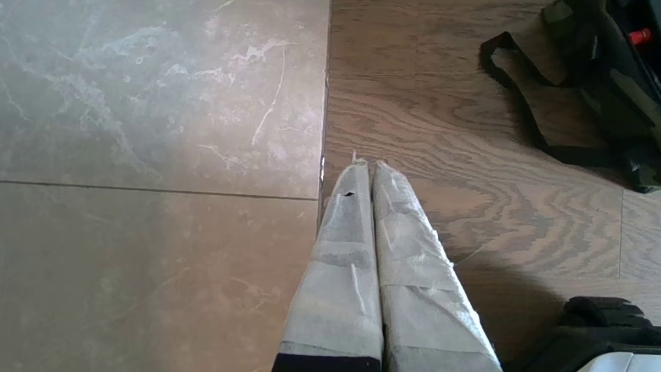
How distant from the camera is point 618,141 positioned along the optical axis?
54.3 cm

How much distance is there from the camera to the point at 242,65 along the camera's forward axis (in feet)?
2.056

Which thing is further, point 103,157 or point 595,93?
point 103,157

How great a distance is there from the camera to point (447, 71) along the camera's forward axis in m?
0.618

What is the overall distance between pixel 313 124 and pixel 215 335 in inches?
13.23

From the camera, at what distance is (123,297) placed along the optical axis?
606 millimetres

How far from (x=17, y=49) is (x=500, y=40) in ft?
2.372

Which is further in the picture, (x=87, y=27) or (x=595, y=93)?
(x=87, y=27)

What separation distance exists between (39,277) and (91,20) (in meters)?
0.392

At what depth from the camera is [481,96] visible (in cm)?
61.5

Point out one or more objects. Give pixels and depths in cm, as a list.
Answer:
- bag (616, 86): 50.0 cm

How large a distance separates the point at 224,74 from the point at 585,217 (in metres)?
0.566

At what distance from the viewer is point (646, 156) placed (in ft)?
1.674

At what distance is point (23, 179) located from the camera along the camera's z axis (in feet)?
2.047

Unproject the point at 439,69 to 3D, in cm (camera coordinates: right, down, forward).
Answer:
(16.0, -17.0, 61.9)

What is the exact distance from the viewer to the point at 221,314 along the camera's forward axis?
1.965 ft

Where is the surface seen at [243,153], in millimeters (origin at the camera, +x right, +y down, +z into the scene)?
(-127, -47, 618)
